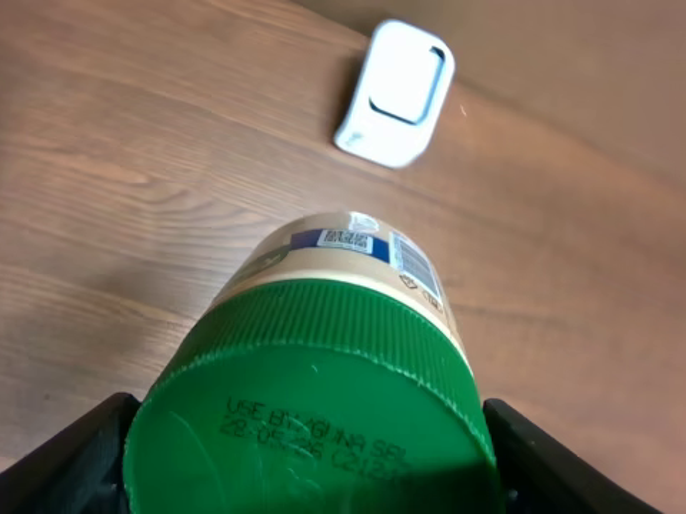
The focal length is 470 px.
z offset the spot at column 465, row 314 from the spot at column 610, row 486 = 51 cm.
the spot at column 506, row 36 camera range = 53 cm.
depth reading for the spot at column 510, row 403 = 59 cm.
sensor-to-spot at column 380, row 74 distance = 48 cm.
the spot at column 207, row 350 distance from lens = 7 cm.
